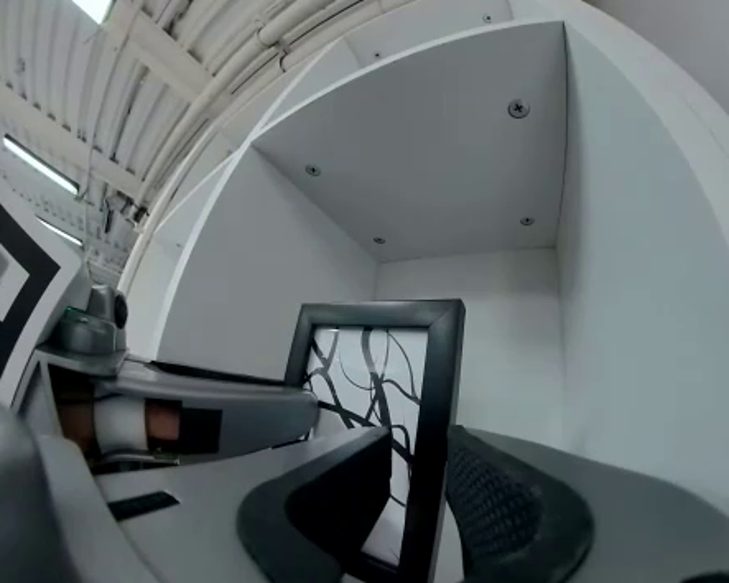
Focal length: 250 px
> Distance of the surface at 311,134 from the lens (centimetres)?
19.2
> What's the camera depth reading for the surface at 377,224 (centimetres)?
29.4
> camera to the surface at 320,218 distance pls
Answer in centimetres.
28.7
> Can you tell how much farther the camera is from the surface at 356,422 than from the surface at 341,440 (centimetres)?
3.4
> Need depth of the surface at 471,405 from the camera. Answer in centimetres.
23.5
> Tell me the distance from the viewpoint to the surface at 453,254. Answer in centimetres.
31.3
